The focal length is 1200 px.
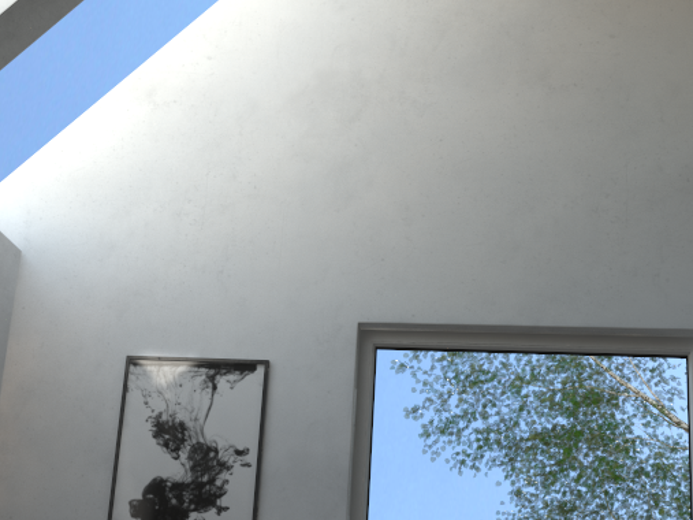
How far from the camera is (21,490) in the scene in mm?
3710

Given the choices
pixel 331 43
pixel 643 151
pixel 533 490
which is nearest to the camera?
pixel 533 490

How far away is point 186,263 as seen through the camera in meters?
3.91

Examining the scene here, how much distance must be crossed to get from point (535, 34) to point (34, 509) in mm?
2213

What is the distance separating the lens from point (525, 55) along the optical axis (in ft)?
13.1

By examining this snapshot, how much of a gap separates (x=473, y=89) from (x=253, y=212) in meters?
0.80

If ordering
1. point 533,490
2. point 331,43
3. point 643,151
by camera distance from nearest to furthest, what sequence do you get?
point 533,490 < point 643,151 < point 331,43

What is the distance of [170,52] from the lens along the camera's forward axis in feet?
13.8

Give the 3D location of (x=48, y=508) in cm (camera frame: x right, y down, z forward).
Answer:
(-94, 79, 368)

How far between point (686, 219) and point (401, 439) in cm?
105

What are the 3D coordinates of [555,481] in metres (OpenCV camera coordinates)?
(0.59, 0.64, 3.60)

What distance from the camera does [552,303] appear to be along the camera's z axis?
3698mm

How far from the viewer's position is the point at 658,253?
3709mm

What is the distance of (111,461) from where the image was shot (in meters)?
3.70

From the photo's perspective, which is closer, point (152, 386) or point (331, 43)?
point (152, 386)

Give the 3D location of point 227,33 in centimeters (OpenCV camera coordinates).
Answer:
(-41, -79, 421)

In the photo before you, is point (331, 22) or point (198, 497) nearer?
point (198, 497)

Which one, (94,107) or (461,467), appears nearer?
(461,467)

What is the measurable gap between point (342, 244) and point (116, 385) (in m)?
0.85

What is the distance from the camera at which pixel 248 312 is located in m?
3.82

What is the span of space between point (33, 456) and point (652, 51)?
7.62 ft

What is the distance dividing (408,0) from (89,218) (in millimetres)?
1297

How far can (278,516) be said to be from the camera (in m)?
3.57
